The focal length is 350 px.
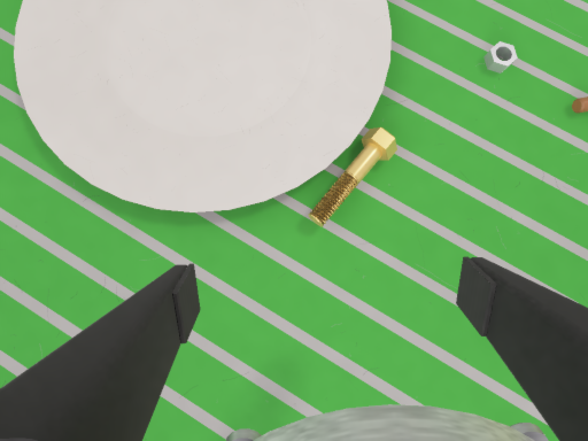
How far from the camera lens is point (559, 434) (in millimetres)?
75

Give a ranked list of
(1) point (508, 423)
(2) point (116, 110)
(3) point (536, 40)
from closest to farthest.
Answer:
(1) point (508, 423) → (2) point (116, 110) → (3) point (536, 40)

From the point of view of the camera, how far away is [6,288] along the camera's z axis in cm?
21.0

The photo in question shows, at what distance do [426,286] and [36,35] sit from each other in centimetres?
29.4

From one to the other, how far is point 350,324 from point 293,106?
14.1cm

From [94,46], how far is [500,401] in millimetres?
334

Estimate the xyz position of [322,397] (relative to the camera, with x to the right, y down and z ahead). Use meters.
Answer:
(0.016, 0.101, 0.201)

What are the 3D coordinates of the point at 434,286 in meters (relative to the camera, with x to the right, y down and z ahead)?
(0.085, 0.040, 0.213)

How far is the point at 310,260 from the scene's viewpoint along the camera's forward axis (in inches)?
8.46

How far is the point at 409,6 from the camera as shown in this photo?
9.78 inches

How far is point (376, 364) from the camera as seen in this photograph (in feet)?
0.67

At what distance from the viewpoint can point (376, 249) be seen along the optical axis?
8.52 inches

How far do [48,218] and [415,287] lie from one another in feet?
0.75

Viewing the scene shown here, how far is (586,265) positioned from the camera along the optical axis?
0.709ft

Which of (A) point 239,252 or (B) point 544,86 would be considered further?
(B) point 544,86

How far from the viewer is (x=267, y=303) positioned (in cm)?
21.0

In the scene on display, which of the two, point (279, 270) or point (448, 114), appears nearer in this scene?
point (279, 270)
